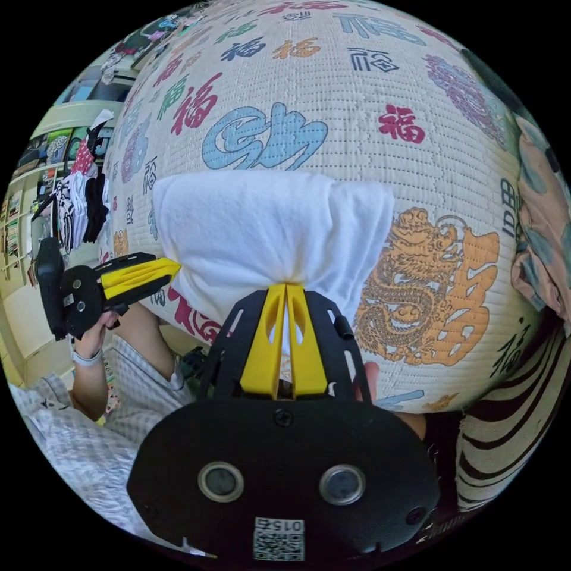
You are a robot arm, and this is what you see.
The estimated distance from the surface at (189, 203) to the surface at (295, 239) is 10.9 cm.
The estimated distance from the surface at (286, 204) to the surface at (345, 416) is 11.9 cm.
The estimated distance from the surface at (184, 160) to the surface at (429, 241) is 33.7 cm.
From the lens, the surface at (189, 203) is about 12.9 cm away.
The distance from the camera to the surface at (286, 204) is 10.5 cm.
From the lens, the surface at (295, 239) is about 11.7 cm away.
